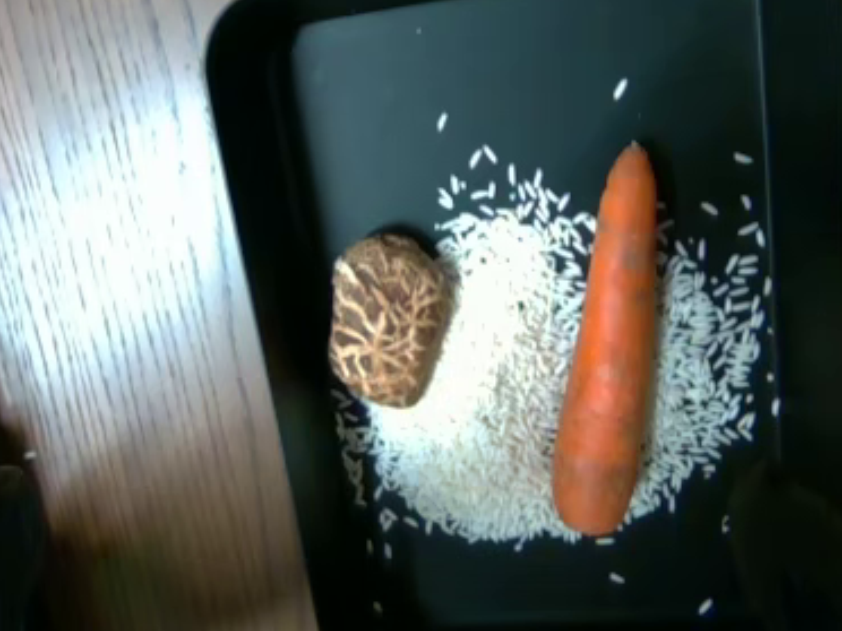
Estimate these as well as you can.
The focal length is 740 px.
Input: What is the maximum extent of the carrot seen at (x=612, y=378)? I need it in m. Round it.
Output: 0.13m.
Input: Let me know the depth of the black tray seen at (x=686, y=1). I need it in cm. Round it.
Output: 24cm.
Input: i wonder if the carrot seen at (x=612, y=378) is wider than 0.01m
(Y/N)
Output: Y.
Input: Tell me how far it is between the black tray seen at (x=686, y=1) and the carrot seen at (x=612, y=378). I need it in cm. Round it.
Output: 13cm.
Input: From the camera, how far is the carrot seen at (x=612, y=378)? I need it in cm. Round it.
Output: 25cm.
